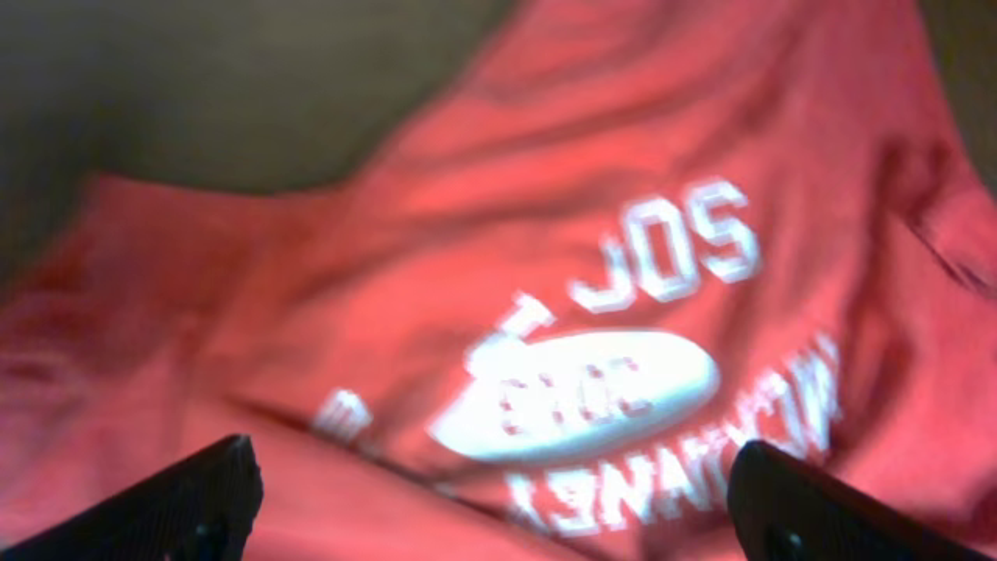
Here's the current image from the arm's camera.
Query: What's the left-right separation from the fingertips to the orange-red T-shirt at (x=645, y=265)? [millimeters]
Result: right by 82 millimeters
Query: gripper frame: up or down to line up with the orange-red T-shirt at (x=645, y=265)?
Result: down
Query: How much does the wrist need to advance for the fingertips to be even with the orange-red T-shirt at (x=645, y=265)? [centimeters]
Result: about 18.4 centimeters
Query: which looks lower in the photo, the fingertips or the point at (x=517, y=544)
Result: the point at (x=517, y=544)
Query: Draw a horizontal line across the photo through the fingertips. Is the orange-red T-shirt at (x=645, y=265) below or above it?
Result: above
